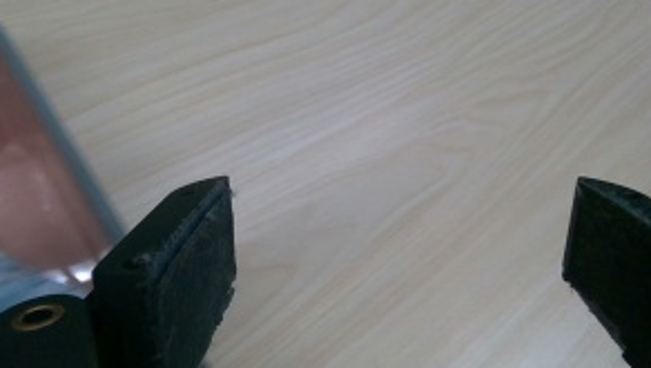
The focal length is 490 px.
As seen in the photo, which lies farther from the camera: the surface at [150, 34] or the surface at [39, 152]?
surface at [150, 34]
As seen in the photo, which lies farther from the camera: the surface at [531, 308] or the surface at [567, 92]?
surface at [567, 92]
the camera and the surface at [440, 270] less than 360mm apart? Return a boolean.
True
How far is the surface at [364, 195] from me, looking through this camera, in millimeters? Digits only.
283
